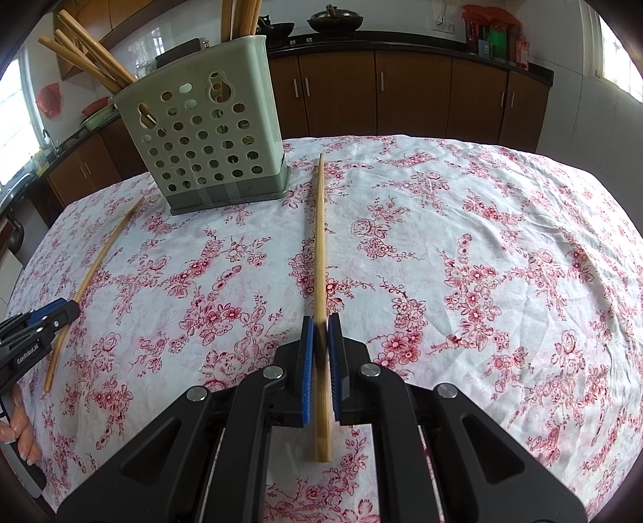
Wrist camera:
> how far past the spot at (492, 280) is the spot at (474, 213), depth-wise
2 inches.
> What distance separates the spot at (492, 280) from the holder at (209, 141)?
9 inches.
> The spot at (292, 213) to the spot at (257, 287), how far?
3 inches.
> What is the distance between the camera and the spot at (241, 280)?
6 inches.
> What distance is the holder at (209, 141) from the camera at?
7 inches.
